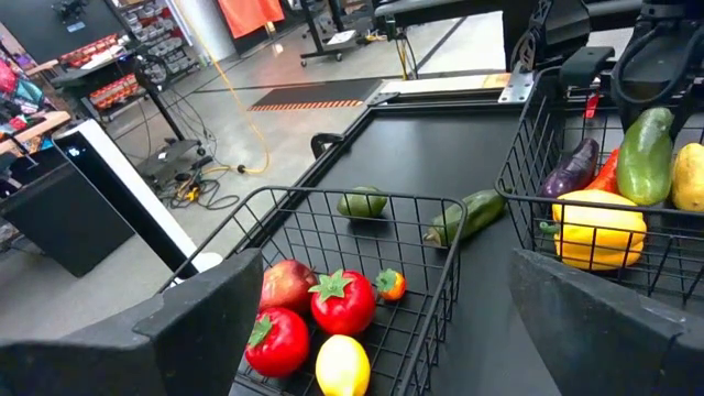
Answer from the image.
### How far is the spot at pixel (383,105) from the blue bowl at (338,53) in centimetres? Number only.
No blue bowl in this image.

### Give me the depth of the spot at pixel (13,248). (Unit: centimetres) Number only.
291.8

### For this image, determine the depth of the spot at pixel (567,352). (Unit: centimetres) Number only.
8.1

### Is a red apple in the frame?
Yes.

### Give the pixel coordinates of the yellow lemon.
(342,363)

